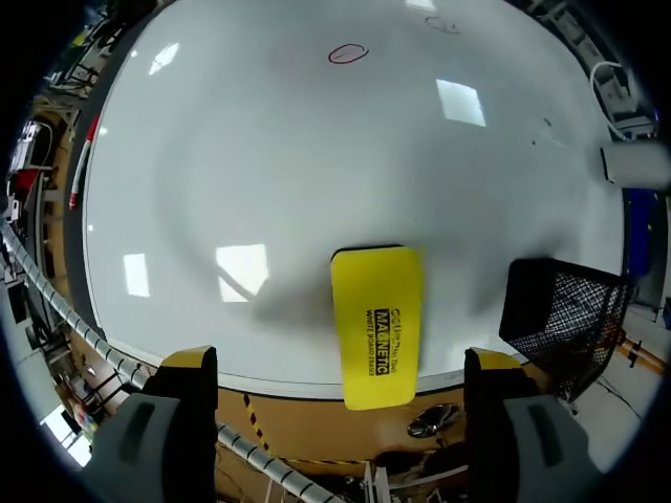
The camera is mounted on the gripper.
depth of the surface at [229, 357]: 15.0 cm
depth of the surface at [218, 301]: 14.3 cm
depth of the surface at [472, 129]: 12.6 cm
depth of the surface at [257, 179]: 13.2 cm
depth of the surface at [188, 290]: 14.2 cm
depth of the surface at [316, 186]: 13.3 cm
